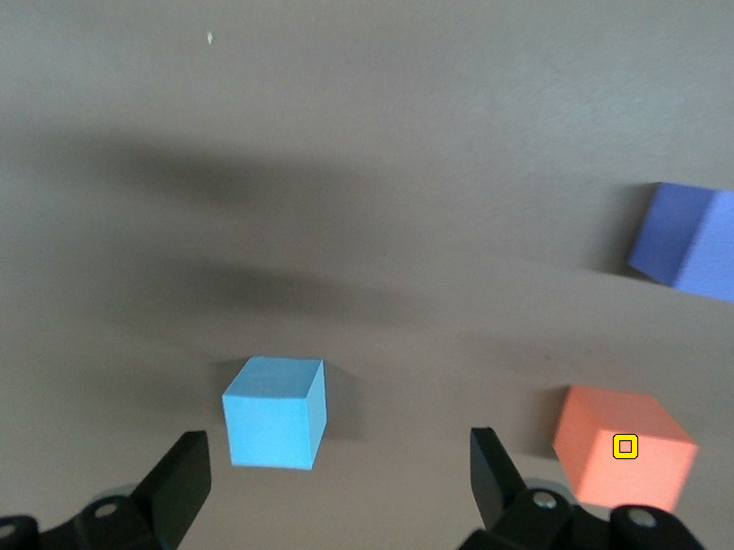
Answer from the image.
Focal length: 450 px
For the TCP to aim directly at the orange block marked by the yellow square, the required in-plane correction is 179 millimeters right and 65 millimeters down.
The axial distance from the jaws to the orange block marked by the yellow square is 115 millimeters.
